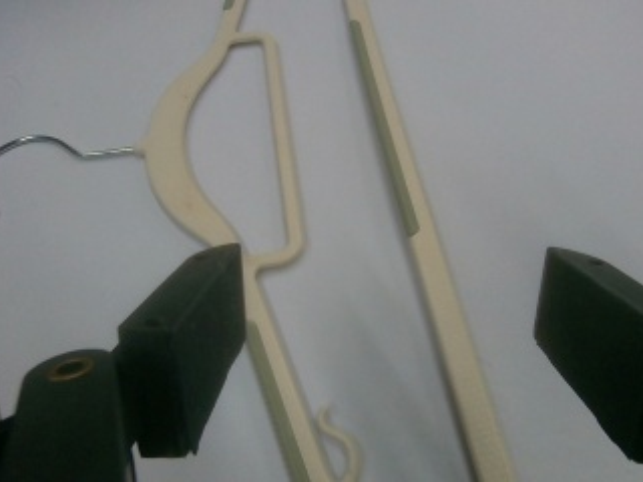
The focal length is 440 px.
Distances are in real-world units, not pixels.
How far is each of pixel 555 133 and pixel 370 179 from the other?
100 millimetres

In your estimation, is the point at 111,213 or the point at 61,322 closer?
the point at 61,322

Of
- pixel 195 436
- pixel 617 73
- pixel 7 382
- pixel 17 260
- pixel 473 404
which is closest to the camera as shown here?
pixel 195 436

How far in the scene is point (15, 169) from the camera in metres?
0.221

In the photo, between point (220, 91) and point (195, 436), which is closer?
point (195, 436)

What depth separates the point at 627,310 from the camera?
0.231 ft

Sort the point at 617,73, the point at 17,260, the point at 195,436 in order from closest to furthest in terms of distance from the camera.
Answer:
1. the point at 195,436
2. the point at 17,260
3. the point at 617,73

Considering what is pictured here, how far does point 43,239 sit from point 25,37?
0.477 feet

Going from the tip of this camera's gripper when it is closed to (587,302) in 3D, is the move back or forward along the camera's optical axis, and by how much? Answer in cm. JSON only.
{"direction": "back", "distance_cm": 3.1}

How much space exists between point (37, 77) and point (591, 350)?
291 mm

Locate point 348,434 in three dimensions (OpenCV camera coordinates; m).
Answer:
(0.010, 0.069, 0.154)

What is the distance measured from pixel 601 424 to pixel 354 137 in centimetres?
17.1

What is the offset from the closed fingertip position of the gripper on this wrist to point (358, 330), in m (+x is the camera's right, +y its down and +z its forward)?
(-0.001, 0.027, 0.061)

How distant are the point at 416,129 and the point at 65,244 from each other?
0.173 metres

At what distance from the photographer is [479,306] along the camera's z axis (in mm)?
174

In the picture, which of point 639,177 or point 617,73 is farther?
point 617,73

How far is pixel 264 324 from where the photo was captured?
17.1cm

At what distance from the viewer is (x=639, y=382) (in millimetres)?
67

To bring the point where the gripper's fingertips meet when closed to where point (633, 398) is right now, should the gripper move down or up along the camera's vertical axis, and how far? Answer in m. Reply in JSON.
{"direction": "down", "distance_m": 0.018}

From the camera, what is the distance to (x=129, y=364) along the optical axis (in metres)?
0.069

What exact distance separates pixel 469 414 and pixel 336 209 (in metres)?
0.101

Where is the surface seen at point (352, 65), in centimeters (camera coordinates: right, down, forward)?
(1.8, -9.9, 24.4)

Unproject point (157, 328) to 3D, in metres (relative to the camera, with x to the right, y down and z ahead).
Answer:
(-0.025, 0.013, 0.068)

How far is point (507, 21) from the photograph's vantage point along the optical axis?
0.848ft

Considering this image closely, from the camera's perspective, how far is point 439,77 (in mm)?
237

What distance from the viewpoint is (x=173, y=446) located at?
0.230 ft

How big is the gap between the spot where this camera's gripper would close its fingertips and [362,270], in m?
0.073
